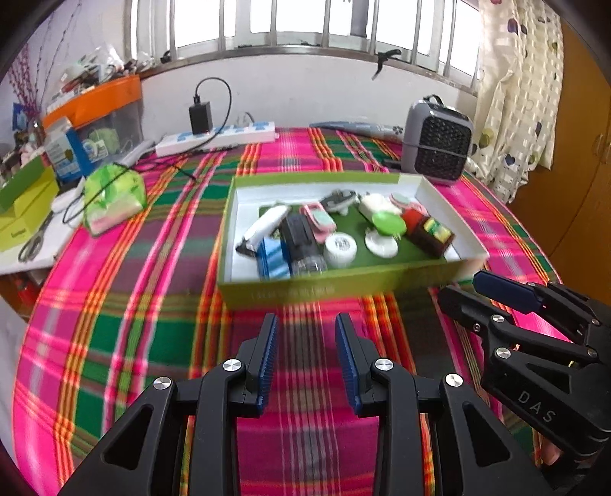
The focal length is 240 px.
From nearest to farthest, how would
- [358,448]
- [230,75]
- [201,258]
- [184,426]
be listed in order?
[184,426] < [358,448] < [201,258] < [230,75]

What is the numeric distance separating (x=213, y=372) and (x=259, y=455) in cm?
8.2

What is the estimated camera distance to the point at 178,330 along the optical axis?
0.508 ft

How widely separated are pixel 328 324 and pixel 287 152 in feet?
1.067

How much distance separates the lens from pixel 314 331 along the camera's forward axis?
0.164 m

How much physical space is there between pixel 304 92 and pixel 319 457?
0.720m

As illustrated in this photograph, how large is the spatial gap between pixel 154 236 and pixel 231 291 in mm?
147

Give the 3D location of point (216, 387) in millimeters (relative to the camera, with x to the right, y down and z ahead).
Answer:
(-29, 42, 65)

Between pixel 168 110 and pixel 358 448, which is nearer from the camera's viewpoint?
pixel 358 448

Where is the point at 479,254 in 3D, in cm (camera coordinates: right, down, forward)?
(17.5, -0.5, 18.8)

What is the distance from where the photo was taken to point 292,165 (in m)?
0.333

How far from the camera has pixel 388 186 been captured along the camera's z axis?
275mm

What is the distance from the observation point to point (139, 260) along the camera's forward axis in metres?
0.201

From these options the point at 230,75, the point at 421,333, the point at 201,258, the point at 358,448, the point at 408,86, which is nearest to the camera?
the point at 358,448

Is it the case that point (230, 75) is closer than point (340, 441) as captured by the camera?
No

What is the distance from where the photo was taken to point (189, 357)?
0.467 feet

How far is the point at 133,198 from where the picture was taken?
23.7 centimetres

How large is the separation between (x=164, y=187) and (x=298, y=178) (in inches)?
8.31

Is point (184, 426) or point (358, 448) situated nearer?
point (184, 426)

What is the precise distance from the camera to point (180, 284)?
18.4 centimetres

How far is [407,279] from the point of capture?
0.174 metres

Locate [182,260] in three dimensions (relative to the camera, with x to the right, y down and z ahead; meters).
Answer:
(-0.116, 0.001, 0.202)

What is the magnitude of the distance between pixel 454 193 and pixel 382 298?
0.272 m
